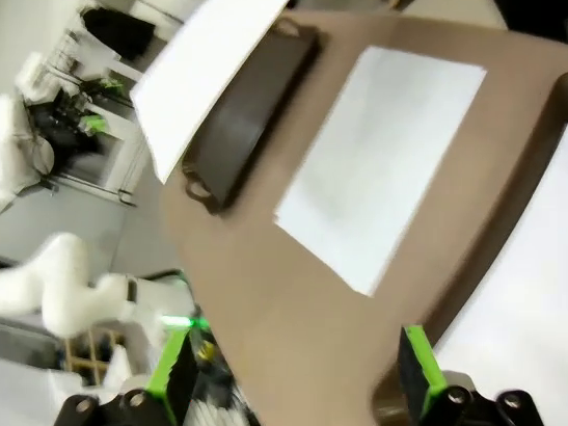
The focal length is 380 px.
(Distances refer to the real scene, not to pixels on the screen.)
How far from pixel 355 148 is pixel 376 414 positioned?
32.3 cm

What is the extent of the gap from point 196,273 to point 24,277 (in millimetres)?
458

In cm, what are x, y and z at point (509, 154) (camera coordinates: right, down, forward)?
(21.9, -5.9, 31.8)

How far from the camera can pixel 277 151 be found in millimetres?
618

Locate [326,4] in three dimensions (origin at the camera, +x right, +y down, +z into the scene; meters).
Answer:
(0.261, -1.326, 2.132)

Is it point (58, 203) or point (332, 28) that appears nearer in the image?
point (332, 28)

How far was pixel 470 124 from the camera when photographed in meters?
0.360

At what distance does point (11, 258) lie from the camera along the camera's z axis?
12.543ft

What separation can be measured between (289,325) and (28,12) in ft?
14.150

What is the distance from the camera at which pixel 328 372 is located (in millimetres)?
406

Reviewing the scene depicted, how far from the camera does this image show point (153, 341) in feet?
2.975

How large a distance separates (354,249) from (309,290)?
0.082 metres

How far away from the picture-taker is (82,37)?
3282 mm

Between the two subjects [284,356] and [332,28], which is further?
[332,28]

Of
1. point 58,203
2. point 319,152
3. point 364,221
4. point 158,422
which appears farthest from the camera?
point 58,203

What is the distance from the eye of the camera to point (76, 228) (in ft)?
13.419

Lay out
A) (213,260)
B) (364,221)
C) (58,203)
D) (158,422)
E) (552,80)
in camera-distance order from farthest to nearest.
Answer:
(58,203) → (213,260) → (364,221) → (552,80) → (158,422)

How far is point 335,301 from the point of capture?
0.433m

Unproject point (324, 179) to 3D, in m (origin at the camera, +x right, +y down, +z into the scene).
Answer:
(0.055, -0.046, 0.510)

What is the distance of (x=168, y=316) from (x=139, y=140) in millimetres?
3633

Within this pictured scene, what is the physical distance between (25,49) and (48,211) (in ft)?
6.216

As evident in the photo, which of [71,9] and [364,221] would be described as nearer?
[364,221]

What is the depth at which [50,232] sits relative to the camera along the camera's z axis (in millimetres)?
3953
